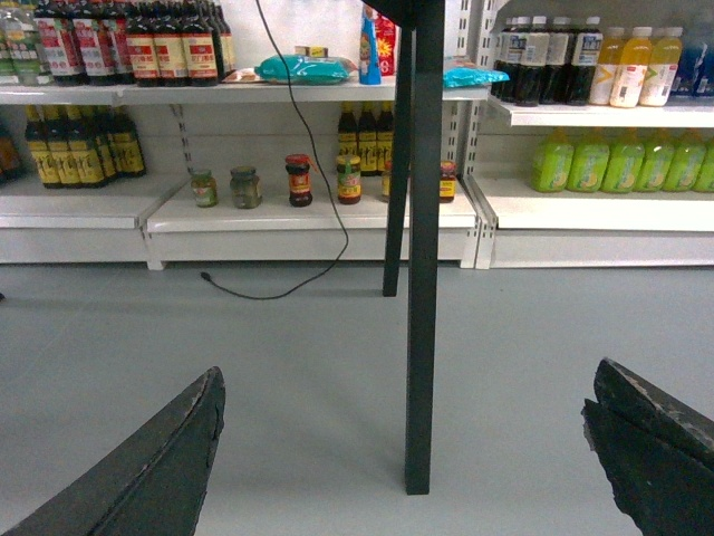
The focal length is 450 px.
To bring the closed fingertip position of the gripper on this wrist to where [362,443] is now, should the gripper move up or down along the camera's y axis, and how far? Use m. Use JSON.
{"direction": "down", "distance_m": 0.271}

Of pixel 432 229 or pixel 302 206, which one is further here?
pixel 302 206

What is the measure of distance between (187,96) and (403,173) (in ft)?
1.935

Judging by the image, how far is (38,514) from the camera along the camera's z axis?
0.061 metres

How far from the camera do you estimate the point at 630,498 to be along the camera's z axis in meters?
0.087

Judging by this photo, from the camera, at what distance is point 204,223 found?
1.210 metres

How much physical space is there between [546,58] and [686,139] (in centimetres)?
51.2

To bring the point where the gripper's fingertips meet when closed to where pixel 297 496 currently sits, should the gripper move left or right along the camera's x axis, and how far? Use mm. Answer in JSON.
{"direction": "left", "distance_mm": 115}

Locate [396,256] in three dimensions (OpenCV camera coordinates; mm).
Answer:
(77, -49, 1080)

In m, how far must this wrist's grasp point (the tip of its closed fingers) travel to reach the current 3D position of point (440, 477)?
0.700

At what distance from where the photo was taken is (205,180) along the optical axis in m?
1.252

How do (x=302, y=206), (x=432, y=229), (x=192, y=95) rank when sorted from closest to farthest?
1. (x=432, y=229)
2. (x=192, y=95)
3. (x=302, y=206)

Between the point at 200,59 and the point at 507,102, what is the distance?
0.813 meters

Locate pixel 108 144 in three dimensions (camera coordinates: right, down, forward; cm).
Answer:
(-82.1, -42.3, 142.4)

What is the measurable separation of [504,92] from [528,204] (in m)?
0.323

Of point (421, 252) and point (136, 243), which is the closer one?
point (421, 252)

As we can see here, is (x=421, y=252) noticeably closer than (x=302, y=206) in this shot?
Yes

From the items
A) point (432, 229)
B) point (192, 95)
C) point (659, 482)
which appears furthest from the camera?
point (192, 95)

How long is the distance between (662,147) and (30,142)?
1856mm

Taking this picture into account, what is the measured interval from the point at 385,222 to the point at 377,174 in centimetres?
35.3

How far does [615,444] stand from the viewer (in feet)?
0.294

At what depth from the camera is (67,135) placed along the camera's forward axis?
51.65 inches

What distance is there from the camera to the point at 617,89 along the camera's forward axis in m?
1.163

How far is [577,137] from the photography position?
51.40 inches

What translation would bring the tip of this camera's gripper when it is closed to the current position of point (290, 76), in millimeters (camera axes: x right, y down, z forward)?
(-190, -512, 986)

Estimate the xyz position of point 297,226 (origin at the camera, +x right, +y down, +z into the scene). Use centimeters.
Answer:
(-18.2, -13.6, 120.8)

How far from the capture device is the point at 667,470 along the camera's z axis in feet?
0.252
